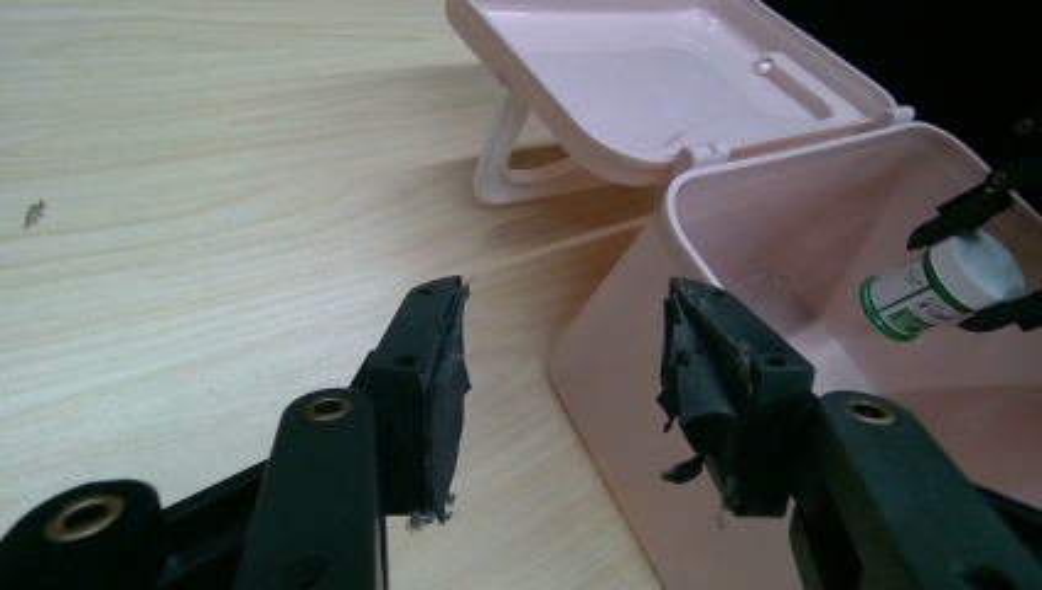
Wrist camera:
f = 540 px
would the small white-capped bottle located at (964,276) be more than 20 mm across Yes.
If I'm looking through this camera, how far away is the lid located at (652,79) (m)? 0.293 m.
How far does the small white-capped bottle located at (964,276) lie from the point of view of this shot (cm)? 24.3 cm.
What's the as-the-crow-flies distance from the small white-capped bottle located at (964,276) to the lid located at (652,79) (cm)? 17.9 cm.
